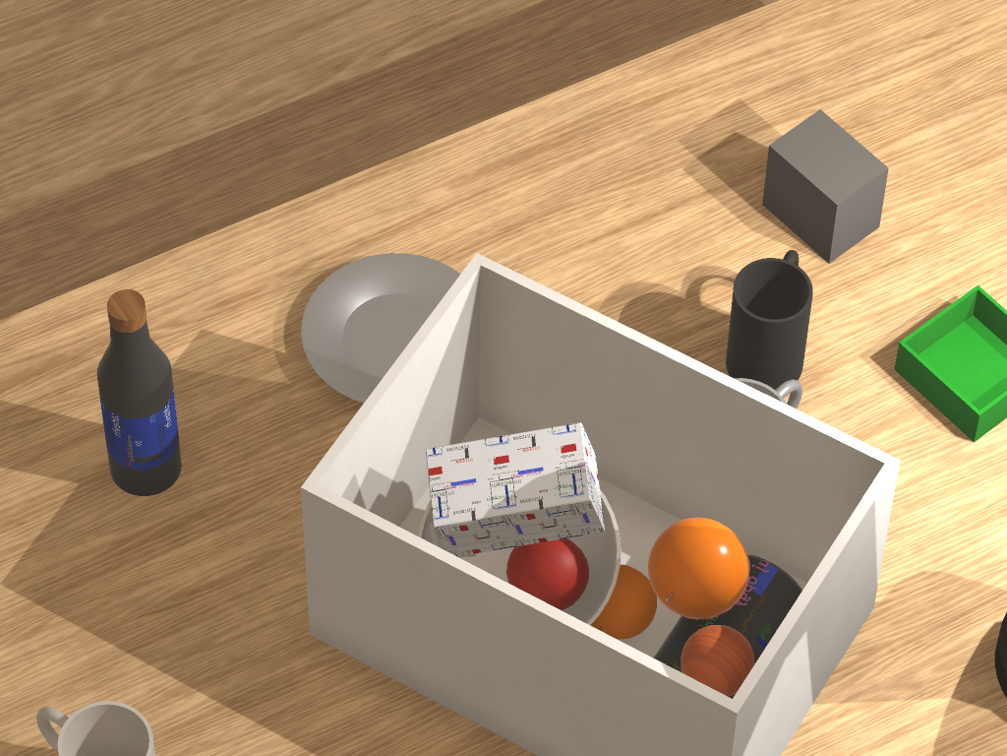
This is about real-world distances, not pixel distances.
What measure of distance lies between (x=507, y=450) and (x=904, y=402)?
1.427 ft

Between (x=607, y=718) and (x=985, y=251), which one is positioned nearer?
(x=607, y=718)

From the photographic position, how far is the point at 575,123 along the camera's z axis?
3349 millimetres

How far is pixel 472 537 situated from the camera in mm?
2924

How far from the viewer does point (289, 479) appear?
313.1cm

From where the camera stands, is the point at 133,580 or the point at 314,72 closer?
the point at 133,580

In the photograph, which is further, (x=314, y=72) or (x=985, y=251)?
(x=314, y=72)

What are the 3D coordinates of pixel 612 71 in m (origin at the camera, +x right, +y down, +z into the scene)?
(0.098, -0.276, 3.383)

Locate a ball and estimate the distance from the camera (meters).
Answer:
(718, 659), 2.875 meters

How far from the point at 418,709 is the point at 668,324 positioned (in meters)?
0.43

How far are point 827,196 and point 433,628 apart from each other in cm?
55.6

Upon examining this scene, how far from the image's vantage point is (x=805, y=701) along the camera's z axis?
9.785ft

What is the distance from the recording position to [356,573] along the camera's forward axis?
9.586ft

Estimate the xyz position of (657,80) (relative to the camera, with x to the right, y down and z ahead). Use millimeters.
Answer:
(138, -267, 3378)

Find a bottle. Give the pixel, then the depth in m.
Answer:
(138, 402), 3.007 m

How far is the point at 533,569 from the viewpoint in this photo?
296.6cm

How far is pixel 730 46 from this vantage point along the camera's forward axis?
3401 millimetres

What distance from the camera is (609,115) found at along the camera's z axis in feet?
11.01

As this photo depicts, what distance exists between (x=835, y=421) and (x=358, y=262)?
0.43 metres
